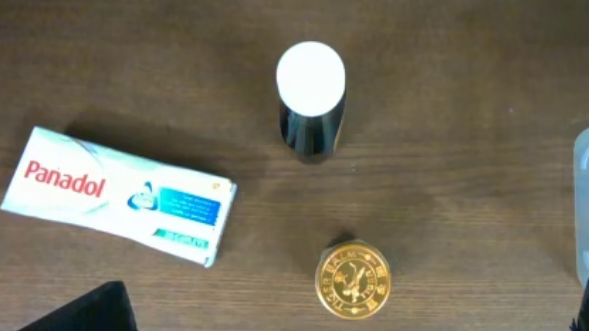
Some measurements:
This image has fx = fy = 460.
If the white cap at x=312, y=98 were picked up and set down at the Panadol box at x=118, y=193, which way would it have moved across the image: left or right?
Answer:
left
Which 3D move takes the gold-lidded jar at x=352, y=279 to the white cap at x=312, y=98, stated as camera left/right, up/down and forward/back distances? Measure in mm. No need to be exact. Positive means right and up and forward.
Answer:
(-17, 91, -40)
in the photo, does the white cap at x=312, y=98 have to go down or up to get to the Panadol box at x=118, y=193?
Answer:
down
